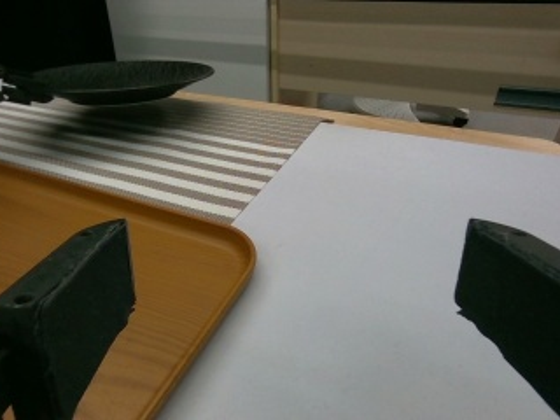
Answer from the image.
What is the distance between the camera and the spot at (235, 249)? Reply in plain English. That's 0.24 meters.
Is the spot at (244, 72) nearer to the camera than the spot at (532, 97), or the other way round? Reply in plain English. Closer: the spot at (532, 97)
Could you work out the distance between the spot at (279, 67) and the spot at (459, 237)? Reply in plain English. Around 1.37 meters, point to point.
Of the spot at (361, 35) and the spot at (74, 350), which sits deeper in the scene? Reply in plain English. The spot at (361, 35) is the more distant one.
